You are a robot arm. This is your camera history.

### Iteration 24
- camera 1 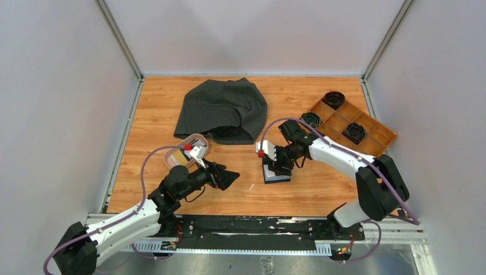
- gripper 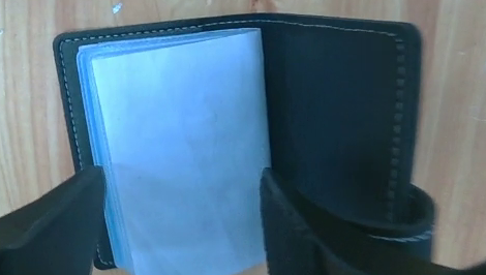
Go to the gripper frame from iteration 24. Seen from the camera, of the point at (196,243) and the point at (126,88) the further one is the point at (196,243).

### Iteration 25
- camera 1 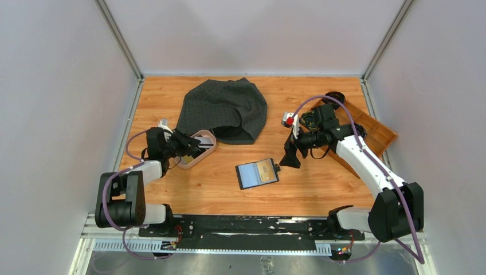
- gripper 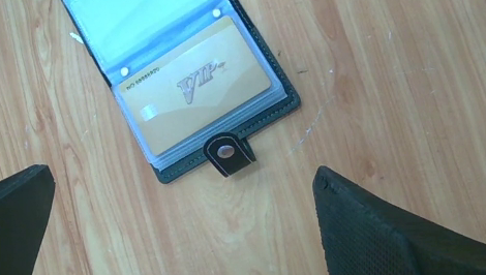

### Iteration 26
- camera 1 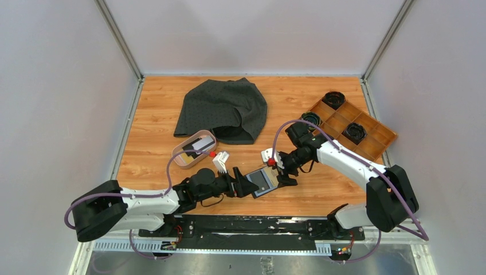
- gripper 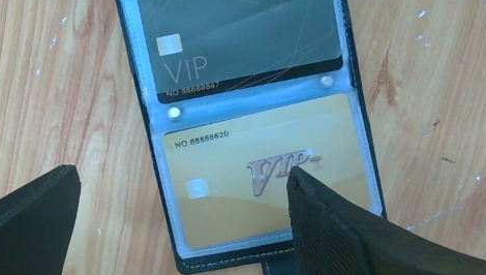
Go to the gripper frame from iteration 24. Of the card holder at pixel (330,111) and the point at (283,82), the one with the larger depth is the point at (283,82).
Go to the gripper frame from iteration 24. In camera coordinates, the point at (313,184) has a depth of 13.9 centimeters.
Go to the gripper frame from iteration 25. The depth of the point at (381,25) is 27.8 centimeters.
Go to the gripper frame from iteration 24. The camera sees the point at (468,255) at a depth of 22.0 centimeters.
